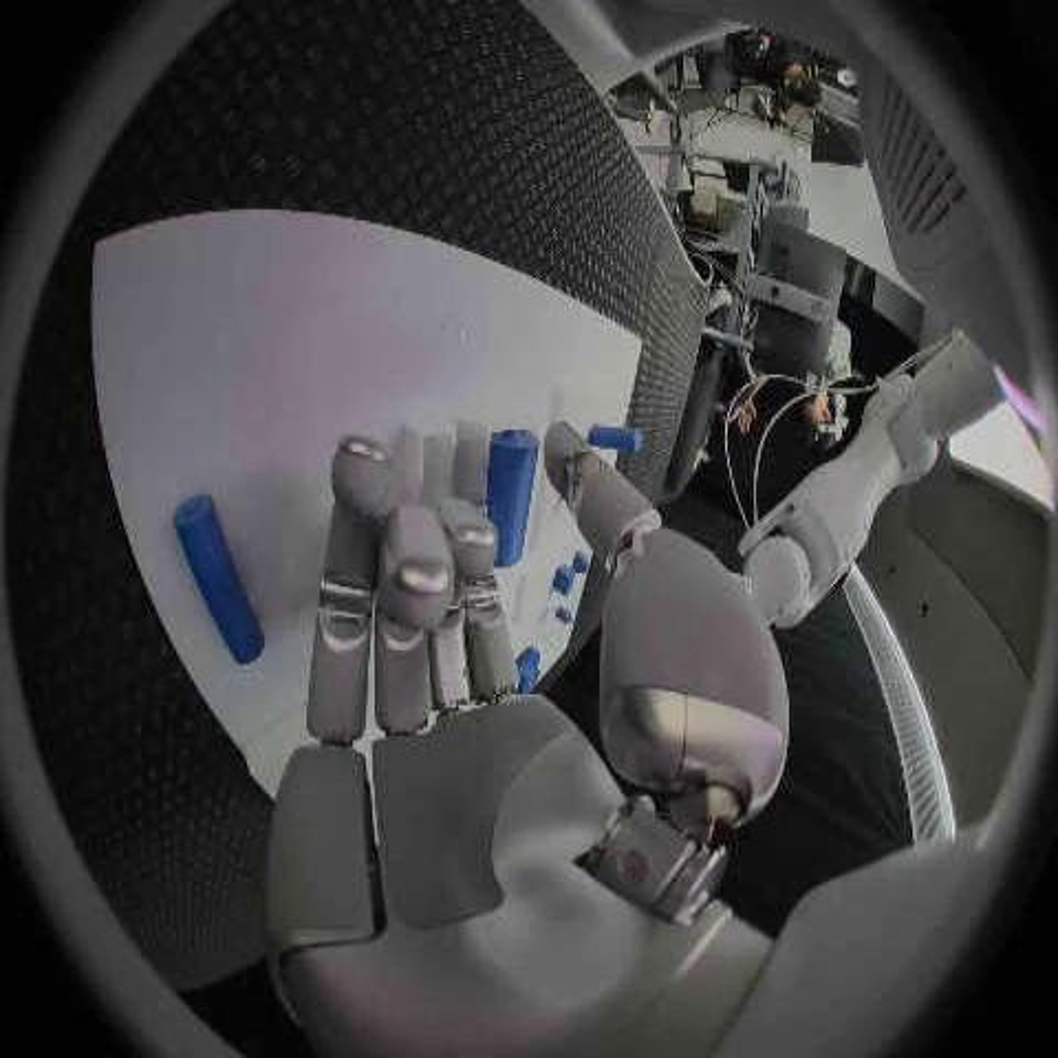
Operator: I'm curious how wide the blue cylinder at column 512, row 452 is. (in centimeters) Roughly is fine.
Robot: 2 cm
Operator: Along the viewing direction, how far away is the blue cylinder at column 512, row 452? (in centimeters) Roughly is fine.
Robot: 14 cm
